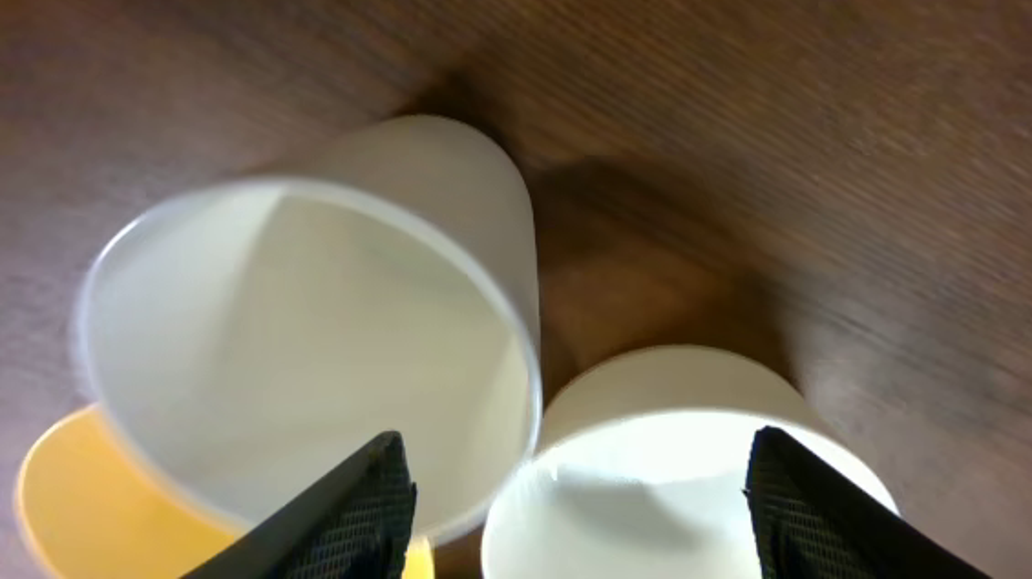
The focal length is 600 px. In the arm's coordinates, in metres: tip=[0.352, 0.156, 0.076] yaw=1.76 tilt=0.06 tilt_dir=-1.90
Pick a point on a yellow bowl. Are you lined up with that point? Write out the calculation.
Yellow bowl: pixel (106, 526)
Where the gripper would land: (598, 245)
Gap right in the image: about -0.152 m
Gap up in the image: about -0.086 m
Image right, in the arm's axes = (cos(yaw), sin(yaw)) = (cos(1.76), sin(1.76)) = (-0.188, 0.982)
Image up, in the arm's axes = (-sin(yaw), cos(yaw)) = (-0.982, -0.188)
Move = gap right * image right + gap up * image up = -0.152 * (-0.188, 0.982) + (-0.086) * (-0.982, -0.188) = (0.113, -0.133) m
Goal = tip + move = (0.352, 0.156) + (0.113, -0.133) = (0.465, 0.023) m
Length of the move = sqrt(0.113^2 + (-0.133)^2) = 0.175 m
Lined up (within 0.02 m)? 0.175 >= 0.02, so no
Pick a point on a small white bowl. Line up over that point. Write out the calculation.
Small white bowl: pixel (623, 506)
Where the gripper would land: (598, 245)
Gap right in the image: about 0.011 m
Gap up in the image: about -0.108 m
Image right, in the arm's axes = (cos(yaw), sin(yaw)) = (cos(1.76), sin(1.76)) = (-0.188, 0.982)
Image up, in the arm's axes = (-sin(yaw), cos(yaw)) = (-0.982, -0.188)
Move = gap right * image right + gap up * image up = 0.011 * (-0.188, 0.982) + (-0.108) * (-0.982, -0.188) = (0.104, 0.031) m
Goal = tip + move = (0.352, 0.156) + (0.104, 0.031) = (0.456, 0.187) m
Length of the move = sqrt(0.104^2 + 0.031^2) = 0.109 m
Lined up already (within 0.02 m)? 0.109 >= 0.02, so no
